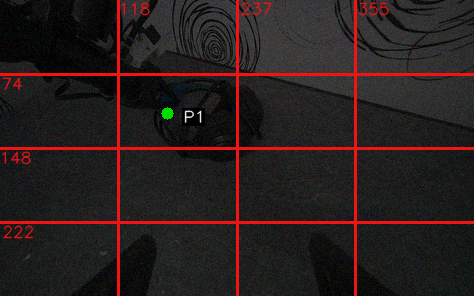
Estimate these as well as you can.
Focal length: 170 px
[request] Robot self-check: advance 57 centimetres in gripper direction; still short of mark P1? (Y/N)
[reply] N.
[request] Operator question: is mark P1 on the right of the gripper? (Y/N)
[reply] N.
